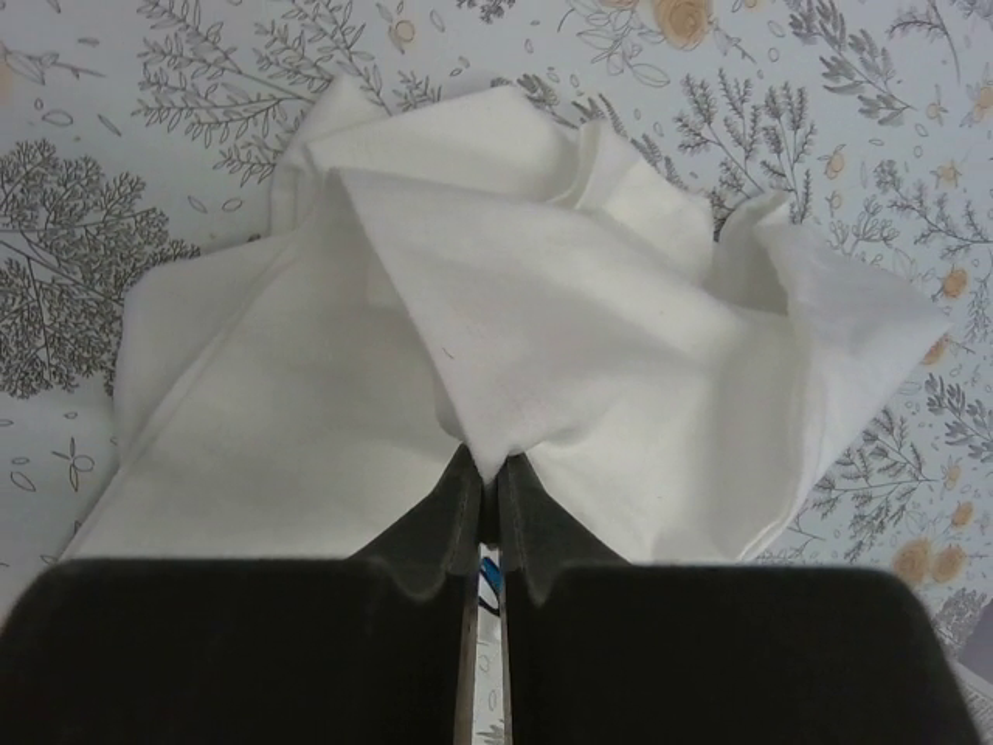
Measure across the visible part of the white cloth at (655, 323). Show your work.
Actual size ≈ 31.5 cm
Endpoints: (125, 318), (945, 327)
Size in the image = √((945 − 125)² + (327 − 318)²) = 820 px
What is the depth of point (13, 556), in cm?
23.1
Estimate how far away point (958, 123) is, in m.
0.347
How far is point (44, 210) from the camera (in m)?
0.210
